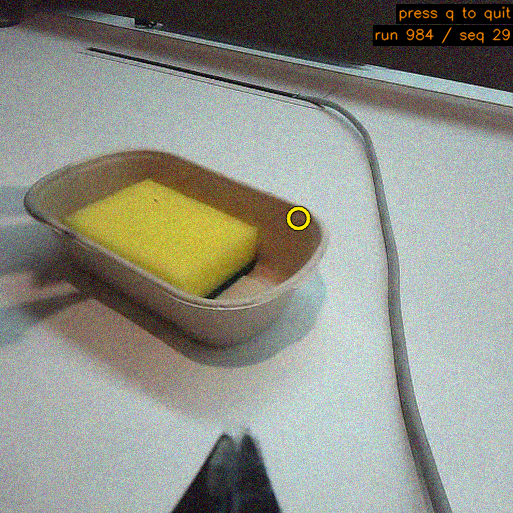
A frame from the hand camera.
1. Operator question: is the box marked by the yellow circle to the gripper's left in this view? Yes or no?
No.
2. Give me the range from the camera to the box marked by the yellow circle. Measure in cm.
Approx. 31 cm.
